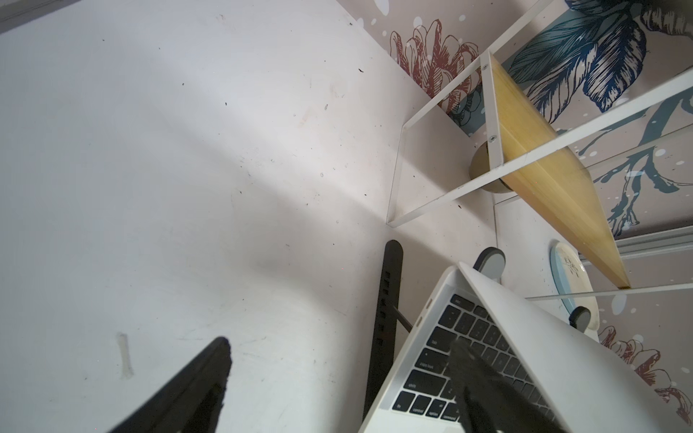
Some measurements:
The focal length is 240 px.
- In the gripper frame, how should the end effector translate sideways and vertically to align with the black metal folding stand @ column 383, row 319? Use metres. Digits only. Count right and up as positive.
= (+0.047, -0.143)
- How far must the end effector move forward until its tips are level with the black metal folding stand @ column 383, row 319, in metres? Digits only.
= 0.136
